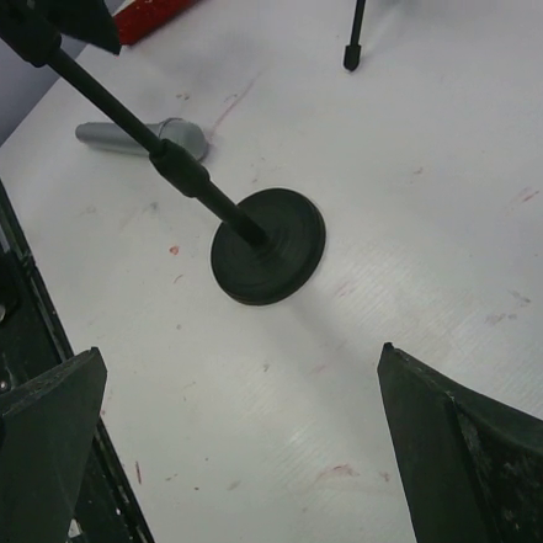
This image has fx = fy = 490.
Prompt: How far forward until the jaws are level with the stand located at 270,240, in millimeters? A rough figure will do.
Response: Approximately 225 mm

